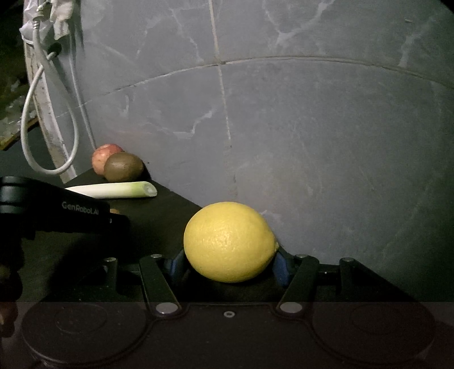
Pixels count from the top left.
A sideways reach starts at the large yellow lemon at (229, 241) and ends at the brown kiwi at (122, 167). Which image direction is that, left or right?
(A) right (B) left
(B)
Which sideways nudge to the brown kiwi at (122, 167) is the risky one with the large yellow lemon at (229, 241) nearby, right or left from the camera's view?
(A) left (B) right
(B)
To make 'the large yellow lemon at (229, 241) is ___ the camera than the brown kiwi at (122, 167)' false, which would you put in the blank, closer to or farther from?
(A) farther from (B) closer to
(A)
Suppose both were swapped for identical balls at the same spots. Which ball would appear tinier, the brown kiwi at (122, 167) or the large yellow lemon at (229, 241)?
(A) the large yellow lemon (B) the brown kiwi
(B)
